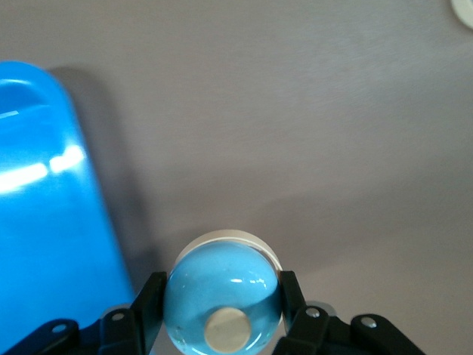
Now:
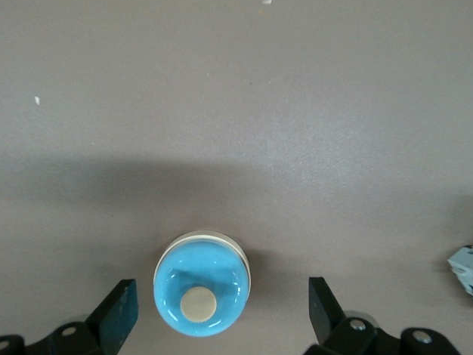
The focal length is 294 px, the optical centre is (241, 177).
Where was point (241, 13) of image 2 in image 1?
out of view
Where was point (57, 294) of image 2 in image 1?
[368, 63]
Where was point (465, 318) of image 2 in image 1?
out of view
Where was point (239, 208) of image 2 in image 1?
out of view
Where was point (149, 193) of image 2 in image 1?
out of view
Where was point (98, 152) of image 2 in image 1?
out of view
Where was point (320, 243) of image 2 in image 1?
out of view
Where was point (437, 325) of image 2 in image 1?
out of view
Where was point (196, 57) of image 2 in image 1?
out of view
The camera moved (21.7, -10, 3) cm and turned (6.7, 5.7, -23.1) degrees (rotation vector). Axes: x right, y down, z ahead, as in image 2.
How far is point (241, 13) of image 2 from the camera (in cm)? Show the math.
Match in image 1: out of view, so can't triangulate
Estimated depth ≈ 19.5 cm
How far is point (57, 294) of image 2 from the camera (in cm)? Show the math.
Match in image 1: (368, 63)
Lens distortion: small
Corrected for the turn = (368, 63) rotated by (-6.7, -5.7, 23.1) degrees = (358, 153)
Disparity in x = 358 - 57 = 301 px
Pixels from centre = 358 - 241 = 117 px
Depth = (focal length * move right - pixels from centre * move ahead) / disparity = (294 * 21.7 - 117 * 3) / 301 = (6379.8 - 351) / 301 = 6028.8 / 301 = 20.0 cm
